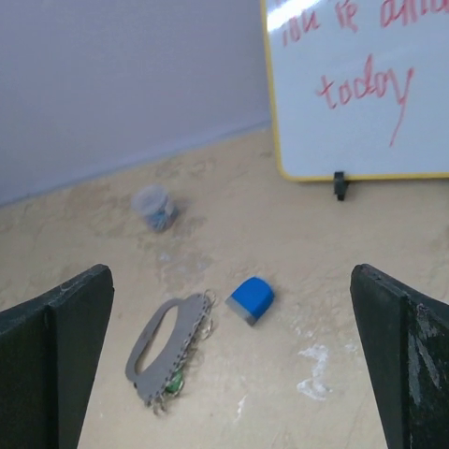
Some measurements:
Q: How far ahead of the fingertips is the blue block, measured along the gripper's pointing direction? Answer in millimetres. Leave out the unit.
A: 158
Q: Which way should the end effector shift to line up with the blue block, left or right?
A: right
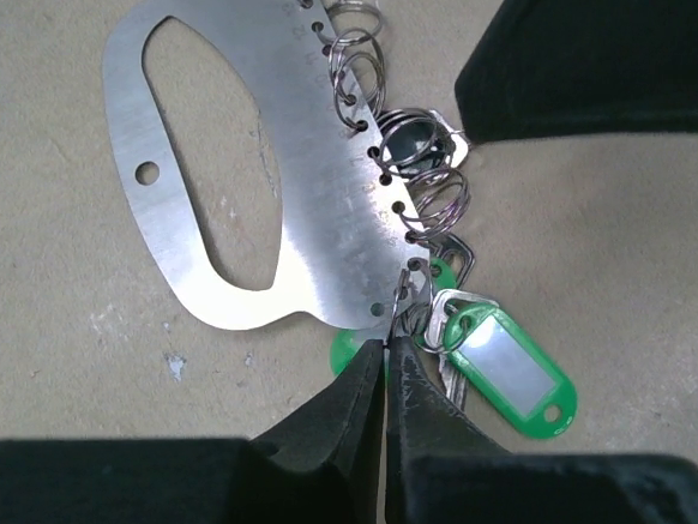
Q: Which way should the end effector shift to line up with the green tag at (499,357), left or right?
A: right
